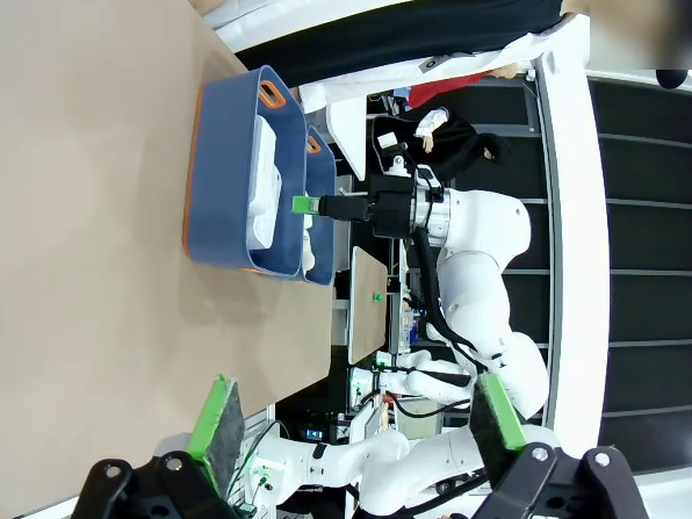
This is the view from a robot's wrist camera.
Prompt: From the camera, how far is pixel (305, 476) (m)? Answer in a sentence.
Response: Pixel (305, 476) sits 0.923 meters from the camera.

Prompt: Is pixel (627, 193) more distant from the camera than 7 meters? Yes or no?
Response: No

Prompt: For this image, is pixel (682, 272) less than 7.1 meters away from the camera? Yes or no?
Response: Yes

